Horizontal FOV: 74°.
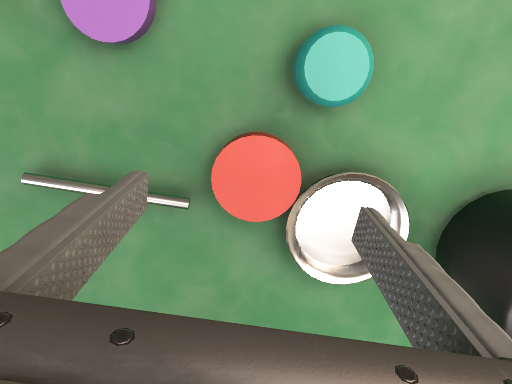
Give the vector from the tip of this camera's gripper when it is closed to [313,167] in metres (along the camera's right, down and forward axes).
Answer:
(0.049, -0.030, 0.070)

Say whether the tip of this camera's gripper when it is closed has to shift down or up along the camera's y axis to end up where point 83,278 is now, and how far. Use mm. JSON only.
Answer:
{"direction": "down", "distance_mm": 24}

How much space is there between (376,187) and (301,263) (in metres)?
0.087

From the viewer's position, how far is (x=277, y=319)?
32.7 cm

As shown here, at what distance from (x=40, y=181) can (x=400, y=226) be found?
288 mm

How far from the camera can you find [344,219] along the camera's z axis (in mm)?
289

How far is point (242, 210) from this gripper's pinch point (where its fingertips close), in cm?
6.4

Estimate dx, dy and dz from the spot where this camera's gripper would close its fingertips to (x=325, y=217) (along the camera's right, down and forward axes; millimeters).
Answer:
(61, 12, 81)

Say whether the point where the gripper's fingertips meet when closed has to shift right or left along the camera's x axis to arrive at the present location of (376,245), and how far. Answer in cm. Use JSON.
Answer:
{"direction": "right", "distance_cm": 6.4}

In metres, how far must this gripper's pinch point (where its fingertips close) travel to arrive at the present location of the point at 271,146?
0.065

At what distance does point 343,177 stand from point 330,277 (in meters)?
0.090

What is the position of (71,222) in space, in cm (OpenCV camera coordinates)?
(-6.9, 1.1, 12.7)

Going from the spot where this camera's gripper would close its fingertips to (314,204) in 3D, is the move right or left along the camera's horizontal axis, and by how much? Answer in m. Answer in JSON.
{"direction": "right", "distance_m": 0.051}

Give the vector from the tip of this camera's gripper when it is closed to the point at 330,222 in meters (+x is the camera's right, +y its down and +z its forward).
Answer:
(0.065, 0.016, 0.082)

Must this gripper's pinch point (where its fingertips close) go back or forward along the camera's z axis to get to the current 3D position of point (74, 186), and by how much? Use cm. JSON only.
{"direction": "forward", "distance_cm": 5.7}

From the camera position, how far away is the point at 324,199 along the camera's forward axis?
0.284 m

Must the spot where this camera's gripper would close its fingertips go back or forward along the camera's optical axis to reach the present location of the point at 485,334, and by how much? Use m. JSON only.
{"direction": "back", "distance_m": 0.103}

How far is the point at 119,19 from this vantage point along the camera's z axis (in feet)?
0.749

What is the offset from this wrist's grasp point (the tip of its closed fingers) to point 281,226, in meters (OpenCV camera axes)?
(0.024, 0.020, 0.087)

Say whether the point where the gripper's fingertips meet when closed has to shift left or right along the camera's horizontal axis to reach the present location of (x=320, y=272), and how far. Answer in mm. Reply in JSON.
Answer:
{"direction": "right", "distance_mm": 57}
